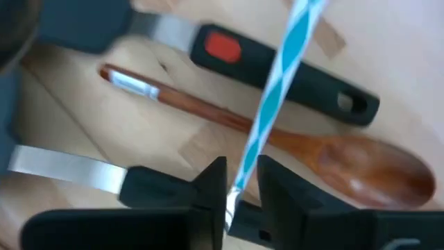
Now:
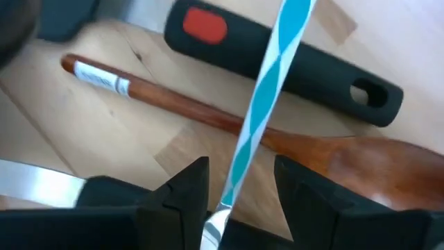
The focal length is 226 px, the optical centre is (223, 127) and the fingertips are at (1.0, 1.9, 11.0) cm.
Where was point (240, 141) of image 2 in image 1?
[250, 139]
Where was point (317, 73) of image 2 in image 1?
[311, 87]
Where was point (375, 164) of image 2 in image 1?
[355, 157]
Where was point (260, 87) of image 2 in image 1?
[267, 98]
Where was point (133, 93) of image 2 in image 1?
[162, 99]
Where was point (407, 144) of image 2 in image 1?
[380, 142]
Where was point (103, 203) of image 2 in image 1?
[143, 188]
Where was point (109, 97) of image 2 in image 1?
[139, 100]
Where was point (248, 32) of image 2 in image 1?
[256, 52]
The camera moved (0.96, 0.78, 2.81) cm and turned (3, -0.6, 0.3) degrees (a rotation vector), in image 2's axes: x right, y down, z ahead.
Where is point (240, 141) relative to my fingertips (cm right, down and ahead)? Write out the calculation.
In image 1: (250, 139)
Lens distortion: small
With the camera's turn undone = (250, 139) rotated by (-3, 0.6, -0.3) degrees = (253, 151)
Shift in x = 253 - 240 = 13 px
Pixels from centre = 253 - 223 = 30 px
Depth = (focal length * move right - pixels from centre * move ahead) / shift = (226 * 0.96 - 30 * 2.81) / 13 = (216.96 - 84.3) / 13 = 132.66 / 13 = 10.2 cm
Right of the camera = (x - centre x) * depth / focal length = (240 - 223) * 10.2 / 226 = 0.8 cm
Down from the camera = (y - centre y) * depth / focal length = (141 - 127) * 10.2 / 226 = 0.6 cm
Offset = (right, down, depth) - fingertips = (0.8, 0.6, 10.2) - (1.0, 1.9, 11.0) = (-0.2, -1.3, -0.8) cm
Between the fingers? maybe
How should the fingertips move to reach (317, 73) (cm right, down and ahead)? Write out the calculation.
In image 1: (311, 87)
Lens distortion: small
With the camera's turn undone = (311, 87) rotated by (-3, 0.6, -0.3) degrees = (313, 99)
Shift in y = 99 - 73 = 26 px
Pixels from centre = 99 - 127 = -28 px
Depth = (focal length * move down - pixels from centre * move ahead) / shift = (226 * 0.78 - (-28) * 2.81) / 26 = (176.28 - (-78.68)) / 26 = 254.96 / 26 = 9.8 cm
Right of the camera = (x - centre x) * depth / focal length = (317 - 223) * 9.8 / 226 = 4.1 cm
Down from the camera = (y - centre y) * depth / focal length = (73 - 127) * 9.8 / 226 = -2.3 cm
Offset = (right, down, depth) - fingertips = (4.1, -2.3, 9.8) - (1.0, 1.9, 11.0) = (3.1, -4.2, -1.2) cm
Between the fingers? no
